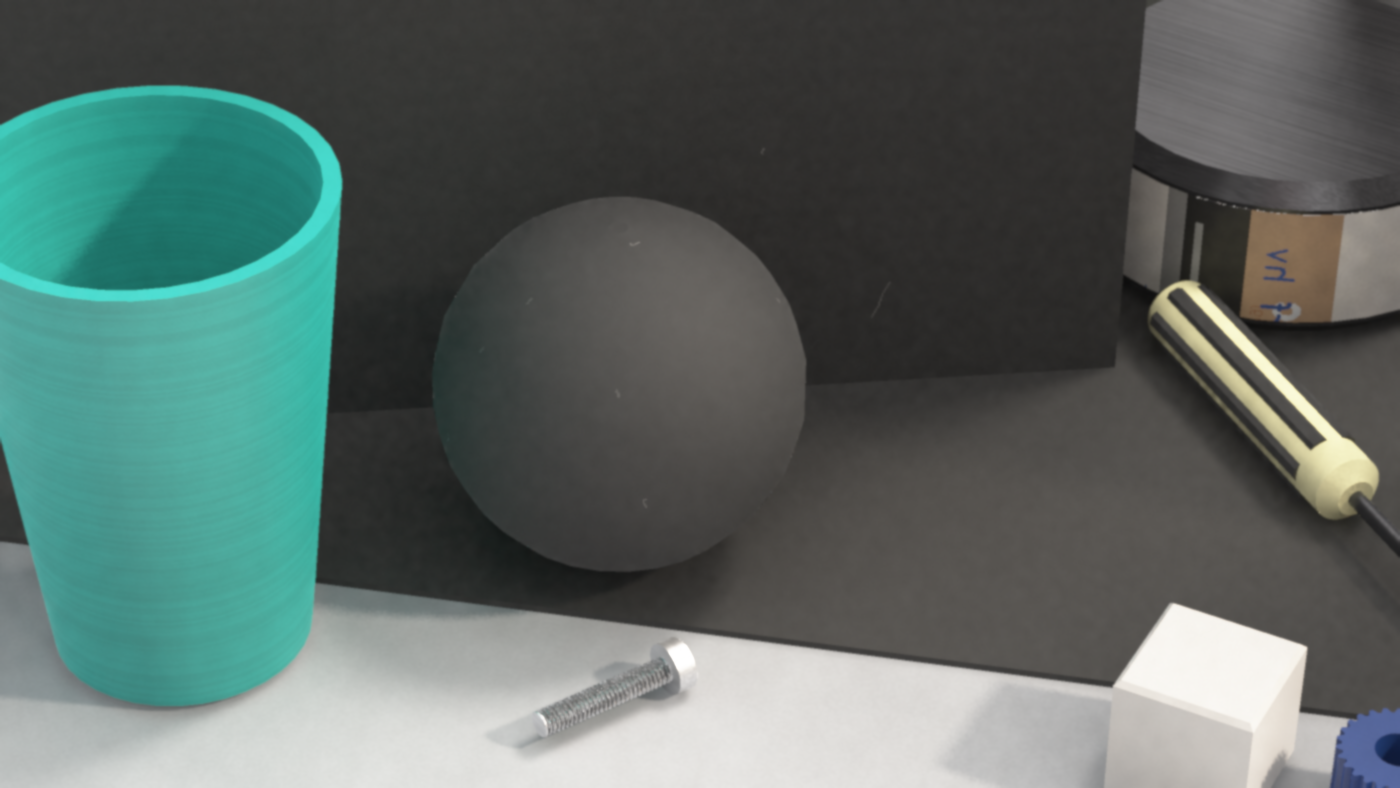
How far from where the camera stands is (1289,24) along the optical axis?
77.1cm

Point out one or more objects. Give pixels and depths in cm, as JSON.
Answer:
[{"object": "ball", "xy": [619, 384], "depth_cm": 63.7}, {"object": "bolt", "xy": [630, 684], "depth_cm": 64.7}]

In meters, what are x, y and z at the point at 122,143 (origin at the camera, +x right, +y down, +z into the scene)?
(-0.099, -0.043, 0.642)

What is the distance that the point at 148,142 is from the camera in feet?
2.107

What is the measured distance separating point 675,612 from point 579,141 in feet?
0.293

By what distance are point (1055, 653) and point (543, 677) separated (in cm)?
9.0

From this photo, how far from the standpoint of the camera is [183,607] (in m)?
0.634

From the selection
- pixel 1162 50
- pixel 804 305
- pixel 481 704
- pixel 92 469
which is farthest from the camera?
pixel 1162 50

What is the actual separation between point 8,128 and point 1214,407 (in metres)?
0.239

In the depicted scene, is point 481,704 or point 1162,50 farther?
point 1162,50

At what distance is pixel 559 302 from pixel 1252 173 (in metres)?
0.158

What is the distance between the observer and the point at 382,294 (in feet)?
2.311

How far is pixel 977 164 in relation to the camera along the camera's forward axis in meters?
0.702

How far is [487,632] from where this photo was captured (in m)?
0.668

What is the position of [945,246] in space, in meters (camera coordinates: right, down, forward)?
(0.047, -0.028, 0.712)

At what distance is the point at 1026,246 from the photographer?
0.714 m

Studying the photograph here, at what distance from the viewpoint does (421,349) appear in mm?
713

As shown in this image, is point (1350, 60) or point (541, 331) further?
point (1350, 60)
